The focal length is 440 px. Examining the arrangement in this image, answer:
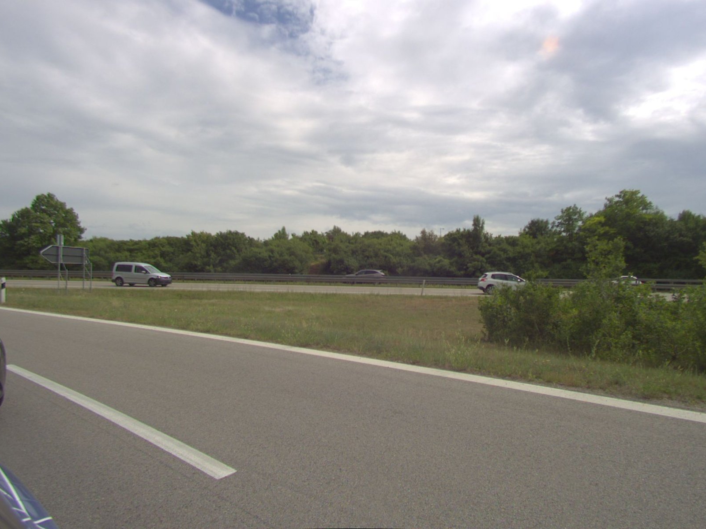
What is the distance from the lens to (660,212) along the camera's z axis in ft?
191

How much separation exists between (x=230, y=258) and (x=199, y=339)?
179ft

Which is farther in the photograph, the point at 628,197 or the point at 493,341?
the point at 628,197

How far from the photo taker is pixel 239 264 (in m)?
60.2

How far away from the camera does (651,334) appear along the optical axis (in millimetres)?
12392

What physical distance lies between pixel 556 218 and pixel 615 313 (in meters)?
52.7

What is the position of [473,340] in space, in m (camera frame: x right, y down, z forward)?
(3.98, 2.46, 14.53)

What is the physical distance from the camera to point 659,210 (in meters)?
58.1

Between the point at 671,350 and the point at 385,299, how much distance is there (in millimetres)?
16278

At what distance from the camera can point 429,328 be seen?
17374 millimetres

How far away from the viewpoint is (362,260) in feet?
199

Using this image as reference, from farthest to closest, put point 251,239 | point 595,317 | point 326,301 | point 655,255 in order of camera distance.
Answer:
point 251,239
point 655,255
point 326,301
point 595,317

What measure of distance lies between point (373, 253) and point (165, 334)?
52652mm

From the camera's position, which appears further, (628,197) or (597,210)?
(597,210)

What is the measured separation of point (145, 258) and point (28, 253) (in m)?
18.1

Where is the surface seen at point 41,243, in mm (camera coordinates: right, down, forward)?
(-46066, -3045, 65498)

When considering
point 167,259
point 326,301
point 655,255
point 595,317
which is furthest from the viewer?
point 167,259

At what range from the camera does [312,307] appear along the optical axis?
22.6 metres

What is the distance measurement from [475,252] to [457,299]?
35.1 m

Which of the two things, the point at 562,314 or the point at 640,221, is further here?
the point at 640,221

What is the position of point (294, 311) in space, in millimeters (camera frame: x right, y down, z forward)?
(-2607, 1998, 19511)

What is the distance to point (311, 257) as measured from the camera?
62170mm

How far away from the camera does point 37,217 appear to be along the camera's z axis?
6537cm
